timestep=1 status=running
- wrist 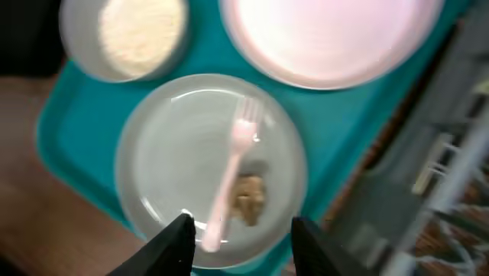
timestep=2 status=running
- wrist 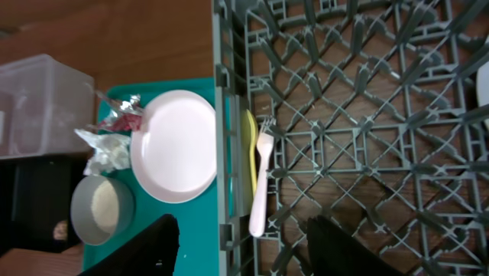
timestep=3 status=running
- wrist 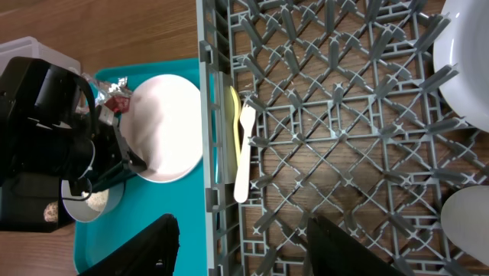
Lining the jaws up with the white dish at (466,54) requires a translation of 24.8 centimetres to the right and 4.1 centimetres up.
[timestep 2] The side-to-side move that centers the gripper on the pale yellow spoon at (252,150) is 1.1 centimetres to the right.
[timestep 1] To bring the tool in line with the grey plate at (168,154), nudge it left.
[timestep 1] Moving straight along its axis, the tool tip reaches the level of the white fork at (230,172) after 13.7 centimetres.
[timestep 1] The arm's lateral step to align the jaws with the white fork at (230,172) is 1.3 centimetres to the left.
